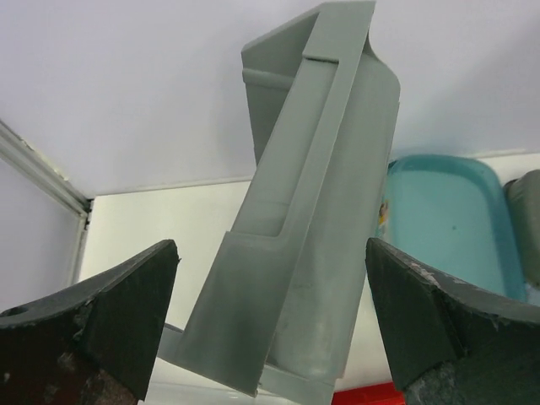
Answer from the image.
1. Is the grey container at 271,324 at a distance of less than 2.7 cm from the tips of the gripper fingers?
no
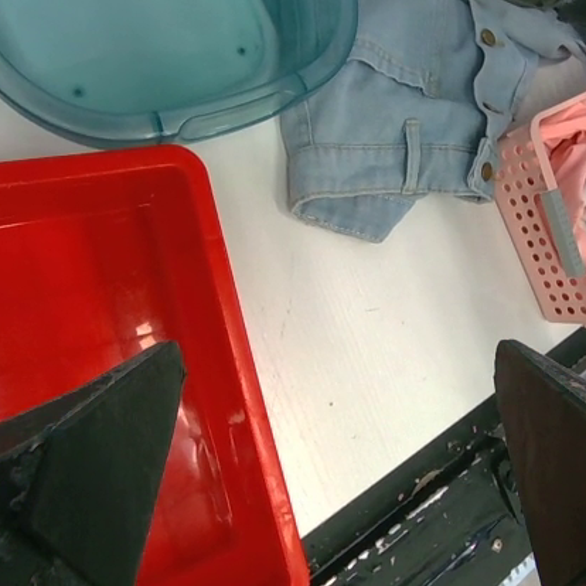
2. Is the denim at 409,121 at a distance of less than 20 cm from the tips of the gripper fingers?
no
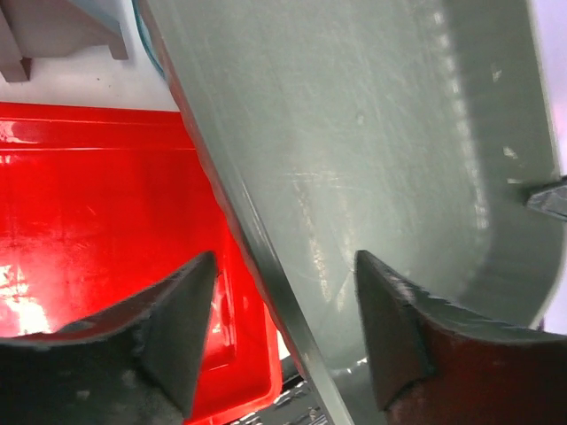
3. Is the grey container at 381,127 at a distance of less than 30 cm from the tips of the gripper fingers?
yes
